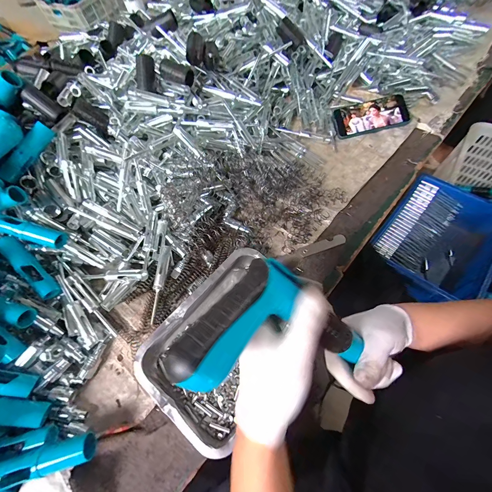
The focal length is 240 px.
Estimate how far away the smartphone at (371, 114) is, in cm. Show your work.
Edges: (334, 125), (407, 107)
Physical size across the view: about 17.4 cm
Apparent size = sqrt((407 - 334)^2 + (125 - 107)^2) = 75 px
Depth = focal length * physical size / apparent size = 240 * 17.4 / 75 = 55.7 cm
